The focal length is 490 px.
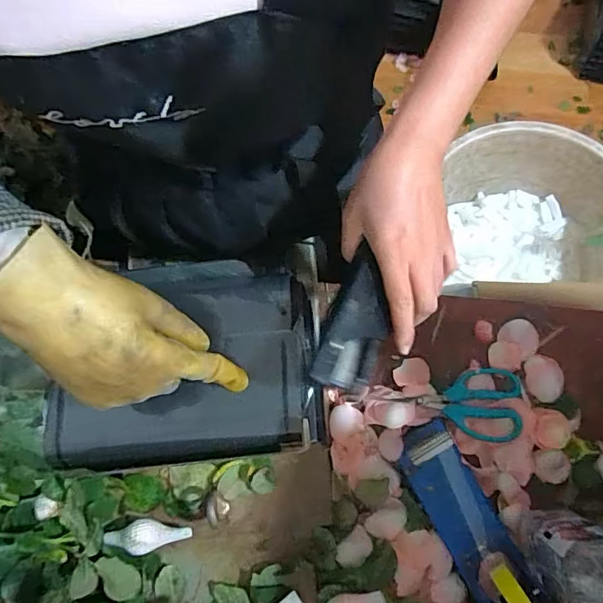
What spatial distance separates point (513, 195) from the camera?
1.283 metres

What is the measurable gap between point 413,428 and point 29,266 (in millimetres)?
371

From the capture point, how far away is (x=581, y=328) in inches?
21.34

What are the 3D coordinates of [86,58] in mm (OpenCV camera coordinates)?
(-91, -106, 229)

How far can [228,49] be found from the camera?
238 mm

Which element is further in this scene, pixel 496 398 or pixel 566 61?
pixel 566 61

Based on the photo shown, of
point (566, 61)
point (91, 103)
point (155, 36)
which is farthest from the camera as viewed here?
point (566, 61)

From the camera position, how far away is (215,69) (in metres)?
0.249

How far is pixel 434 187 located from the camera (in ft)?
1.251

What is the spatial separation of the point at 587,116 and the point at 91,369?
1678mm

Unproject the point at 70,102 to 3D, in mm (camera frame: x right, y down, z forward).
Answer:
(-109, -97, 257)

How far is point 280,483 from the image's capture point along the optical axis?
52.6 cm

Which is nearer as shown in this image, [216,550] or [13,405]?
[13,405]

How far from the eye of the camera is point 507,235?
126.5cm

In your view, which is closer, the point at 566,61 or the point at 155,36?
the point at 155,36

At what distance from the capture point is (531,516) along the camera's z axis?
47.7 centimetres

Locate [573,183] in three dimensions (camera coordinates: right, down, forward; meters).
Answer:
(0.711, -0.306, 1.178)

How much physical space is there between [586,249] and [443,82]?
3.510 feet

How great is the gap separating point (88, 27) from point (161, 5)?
0.103 ft

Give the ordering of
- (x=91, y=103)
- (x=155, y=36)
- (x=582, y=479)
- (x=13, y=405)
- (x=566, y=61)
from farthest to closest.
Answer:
(x=566, y=61) → (x=582, y=479) → (x=13, y=405) → (x=91, y=103) → (x=155, y=36)

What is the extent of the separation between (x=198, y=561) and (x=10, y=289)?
13.71 inches

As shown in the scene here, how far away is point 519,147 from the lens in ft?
3.708

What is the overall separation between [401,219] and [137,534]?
0.401 meters
